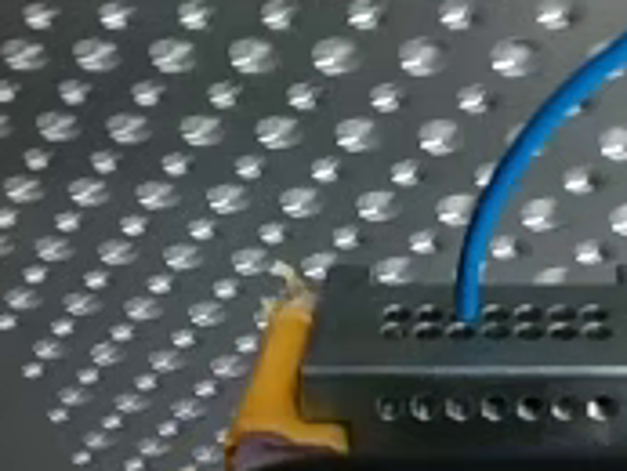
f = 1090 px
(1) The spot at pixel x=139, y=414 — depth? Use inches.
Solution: 13.7 inches.
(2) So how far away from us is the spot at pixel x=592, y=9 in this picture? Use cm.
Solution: 20.1 centimetres.
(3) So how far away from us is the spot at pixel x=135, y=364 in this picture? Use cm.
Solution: 33.2 centimetres.
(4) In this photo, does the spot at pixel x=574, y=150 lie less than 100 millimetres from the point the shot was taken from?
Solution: No.
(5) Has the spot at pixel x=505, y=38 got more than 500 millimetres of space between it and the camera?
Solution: No.
